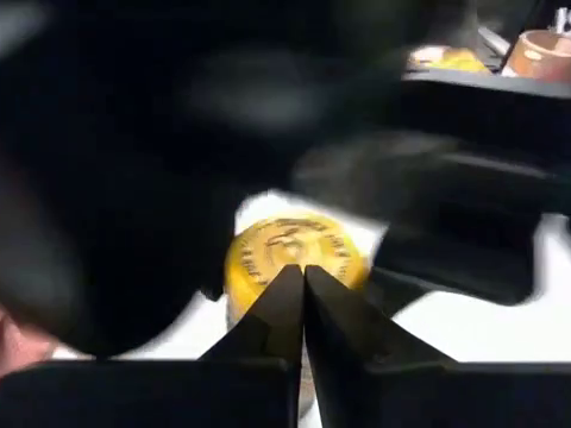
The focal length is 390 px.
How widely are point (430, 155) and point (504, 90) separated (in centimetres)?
1.7

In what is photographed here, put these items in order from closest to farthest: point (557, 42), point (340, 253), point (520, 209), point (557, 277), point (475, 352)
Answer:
point (520, 209)
point (340, 253)
point (475, 352)
point (557, 277)
point (557, 42)

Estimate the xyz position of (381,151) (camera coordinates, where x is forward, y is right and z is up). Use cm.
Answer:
(7.6, 1.9, 1.2)

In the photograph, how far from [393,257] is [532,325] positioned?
0.242 meters

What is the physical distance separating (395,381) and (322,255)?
91mm

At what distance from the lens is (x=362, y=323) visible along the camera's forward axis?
0.231ft

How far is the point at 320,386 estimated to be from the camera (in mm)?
85

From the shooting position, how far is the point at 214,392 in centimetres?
3.4

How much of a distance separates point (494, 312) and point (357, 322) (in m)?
0.236

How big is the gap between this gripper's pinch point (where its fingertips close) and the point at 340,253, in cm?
3.4

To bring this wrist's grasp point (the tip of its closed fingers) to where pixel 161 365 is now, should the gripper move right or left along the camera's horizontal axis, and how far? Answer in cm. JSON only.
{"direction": "left", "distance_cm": 1.7}

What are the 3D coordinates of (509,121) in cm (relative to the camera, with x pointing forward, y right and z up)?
(7.1, 4.0, 1.7)

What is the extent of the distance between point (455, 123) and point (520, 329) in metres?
0.237

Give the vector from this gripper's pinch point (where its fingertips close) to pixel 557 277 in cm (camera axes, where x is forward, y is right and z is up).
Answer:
(18.3, 19.7, -2.8)

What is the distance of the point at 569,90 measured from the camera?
0.213 feet

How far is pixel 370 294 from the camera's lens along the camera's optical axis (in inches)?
3.92

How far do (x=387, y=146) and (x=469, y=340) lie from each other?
0.217 meters

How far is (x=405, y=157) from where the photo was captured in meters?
0.077

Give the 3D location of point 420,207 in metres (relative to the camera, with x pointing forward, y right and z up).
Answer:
(0.078, 0.027, 0.001)

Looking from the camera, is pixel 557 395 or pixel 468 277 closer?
pixel 557 395

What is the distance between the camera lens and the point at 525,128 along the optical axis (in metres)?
0.069

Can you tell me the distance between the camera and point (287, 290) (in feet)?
0.284

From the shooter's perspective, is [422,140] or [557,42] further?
[557,42]

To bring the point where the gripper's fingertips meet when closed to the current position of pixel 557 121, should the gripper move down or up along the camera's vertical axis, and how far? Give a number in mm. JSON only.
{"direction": "up", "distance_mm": 35}

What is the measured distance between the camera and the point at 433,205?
0.254 feet

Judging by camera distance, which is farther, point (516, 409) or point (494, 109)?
point (494, 109)

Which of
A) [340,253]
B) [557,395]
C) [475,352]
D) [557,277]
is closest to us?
[557,395]
